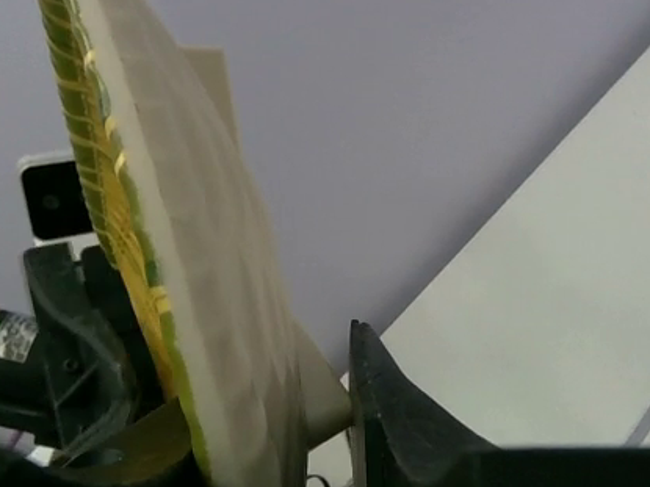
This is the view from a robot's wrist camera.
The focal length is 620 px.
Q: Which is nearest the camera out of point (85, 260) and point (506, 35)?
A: Closer: point (85, 260)
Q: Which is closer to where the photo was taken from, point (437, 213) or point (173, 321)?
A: Point (173, 321) is closest.
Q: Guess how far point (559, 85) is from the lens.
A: I'd say 68cm.
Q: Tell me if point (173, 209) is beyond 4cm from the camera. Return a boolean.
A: true
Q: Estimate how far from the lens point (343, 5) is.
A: Its depth is about 61cm.
